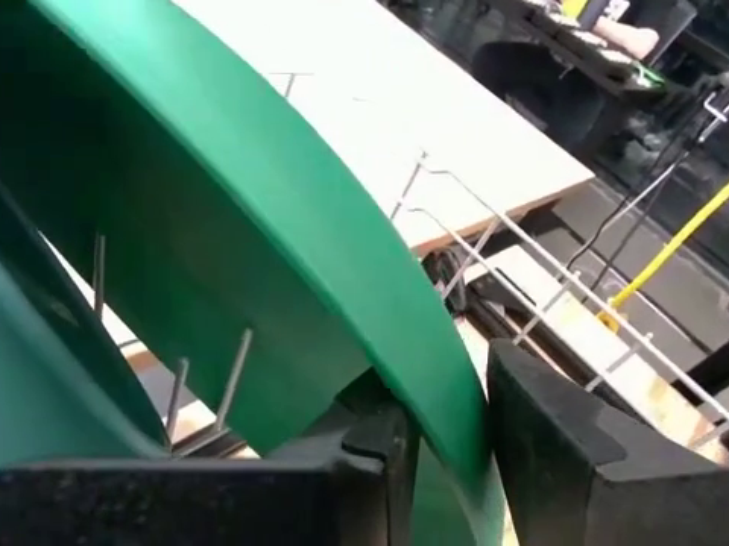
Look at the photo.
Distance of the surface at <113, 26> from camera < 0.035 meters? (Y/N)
N.
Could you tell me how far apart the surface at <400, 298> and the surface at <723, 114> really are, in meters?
Around 0.740 meters.
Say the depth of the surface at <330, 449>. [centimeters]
Around 6.0 centimeters.
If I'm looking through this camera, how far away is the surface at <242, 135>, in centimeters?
Around 7.2 centimeters.
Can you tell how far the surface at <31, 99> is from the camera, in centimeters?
Around 15.4 centimeters.
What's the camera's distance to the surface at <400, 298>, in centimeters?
Around 8.1 centimeters.
